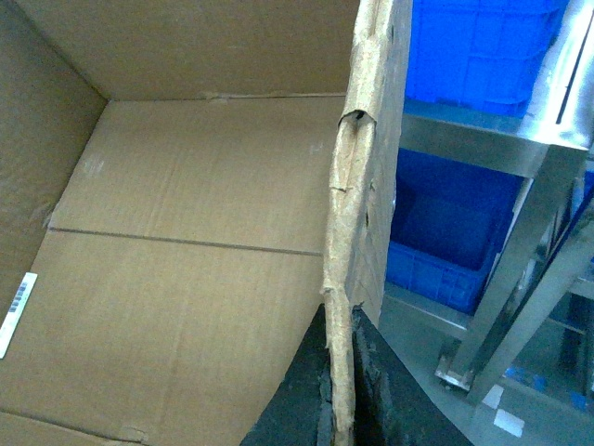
Point <274, 44> or point <435, 65>, farther from camera?
Answer: point <435, 65>
Point <563, 133> or point <393, 413>, farther from camera?
Answer: point <563, 133>
Point <297, 245> or point <72, 210>, farther from camera?
Answer: point <72, 210>
Estimate the distance from the camera to point <293, 411>. Give it in cm. Roughly is fine. Number only.
Answer: 6
Let me check the distance from point <72, 210> to point <297, 245>. Give it in cm. Roughly is fine. Number only.
Answer: 21
